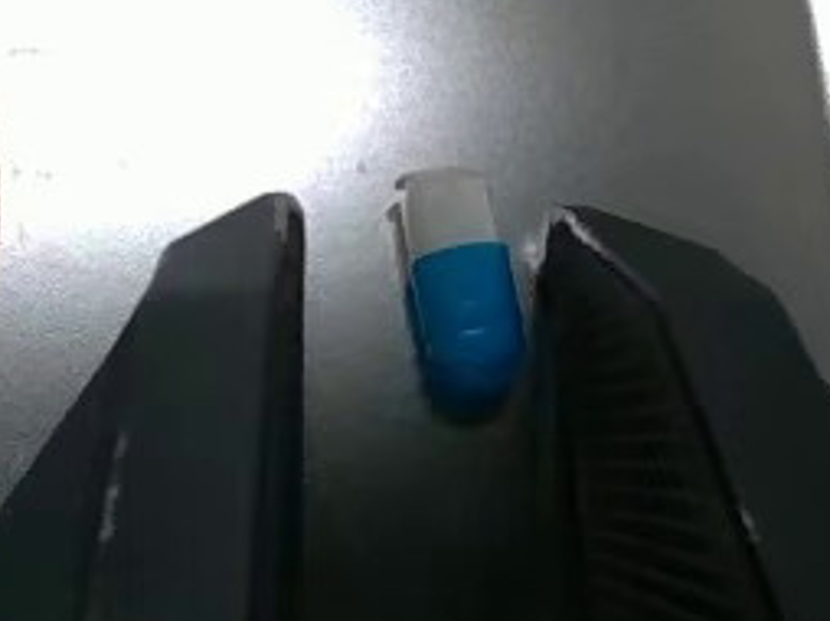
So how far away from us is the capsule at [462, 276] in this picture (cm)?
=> Approx. 9.9 cm.
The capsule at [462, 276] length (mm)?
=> Approx. 20 mm.
